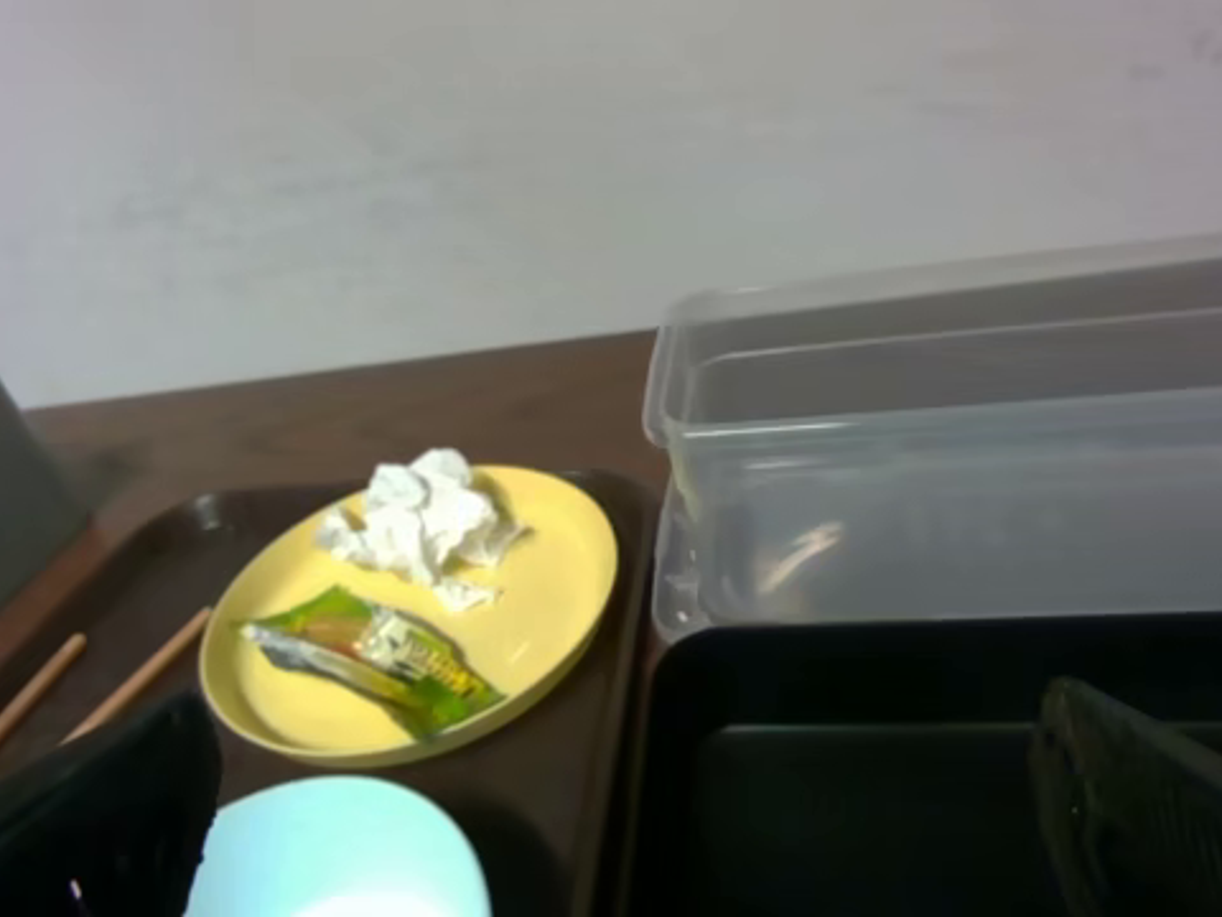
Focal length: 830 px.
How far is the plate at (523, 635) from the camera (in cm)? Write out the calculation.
Physical span ≈ 17.9 cm
Edges: (203, 677), (614, 569)
Span in pixels = √((614 − 203)² + (677 − 569)²) = 425 px
Depth = focal length × physical span / span in pixels = 830 × 17.9 / 425 = 35.0 cm
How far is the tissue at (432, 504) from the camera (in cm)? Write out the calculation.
Physical span ≈ 6.4 cm
Edges: (401, 574), (457, 451)
Span in pixels = √((457 − 401)² + (574 − 451)²) = 135 px
Depth = focal length × physical span / span in pixels = 830 × 6.4 / 135 = 39.3 cm
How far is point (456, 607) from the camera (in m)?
0.372
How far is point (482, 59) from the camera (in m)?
0.531
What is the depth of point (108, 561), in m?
0.442
